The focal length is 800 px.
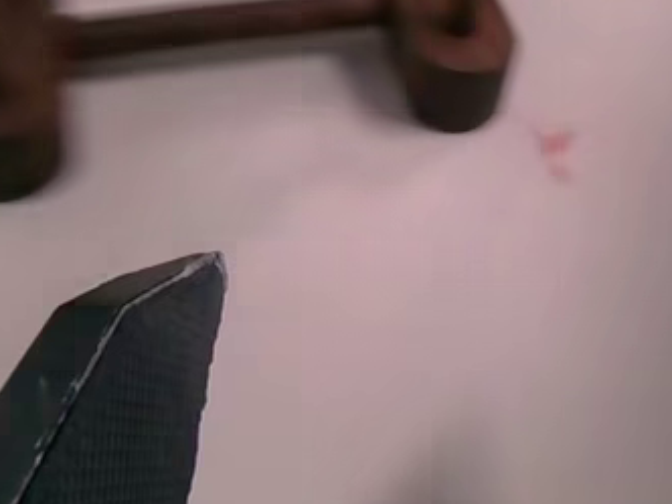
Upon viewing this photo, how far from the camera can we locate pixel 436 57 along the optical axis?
0.17 metres

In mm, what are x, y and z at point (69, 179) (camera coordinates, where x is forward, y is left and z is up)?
(172, 54, 15)

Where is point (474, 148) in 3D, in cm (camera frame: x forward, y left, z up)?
(18.0, -3.2, 2.4)

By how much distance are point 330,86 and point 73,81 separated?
0.06 m

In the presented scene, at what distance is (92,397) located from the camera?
0.231 feet

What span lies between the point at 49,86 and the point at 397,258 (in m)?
0.08

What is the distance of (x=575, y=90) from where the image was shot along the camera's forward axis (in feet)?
0.63

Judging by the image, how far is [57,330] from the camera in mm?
76

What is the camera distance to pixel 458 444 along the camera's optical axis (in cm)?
14.1

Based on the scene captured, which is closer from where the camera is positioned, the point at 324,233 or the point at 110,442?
the point at 110,442

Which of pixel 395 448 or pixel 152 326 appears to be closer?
pixel 152 326

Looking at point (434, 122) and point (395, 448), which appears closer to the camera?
point (395, 448)

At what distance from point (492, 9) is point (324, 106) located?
0.149 feet

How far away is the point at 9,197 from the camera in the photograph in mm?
168

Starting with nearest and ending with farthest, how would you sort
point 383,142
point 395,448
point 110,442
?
point 110,442 < point 395,448 < point 383,142

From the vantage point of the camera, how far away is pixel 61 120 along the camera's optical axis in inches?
6.88

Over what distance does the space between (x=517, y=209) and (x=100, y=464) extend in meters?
0.12

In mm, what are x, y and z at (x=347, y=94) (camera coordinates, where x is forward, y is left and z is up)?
(189, -3, 37)

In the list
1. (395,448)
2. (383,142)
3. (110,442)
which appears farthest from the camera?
(383,142)

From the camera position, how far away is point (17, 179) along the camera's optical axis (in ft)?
0.55

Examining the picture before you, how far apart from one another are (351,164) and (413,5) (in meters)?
0.04

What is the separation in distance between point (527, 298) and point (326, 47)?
0.268 ft

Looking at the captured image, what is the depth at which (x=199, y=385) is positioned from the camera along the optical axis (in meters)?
0.10
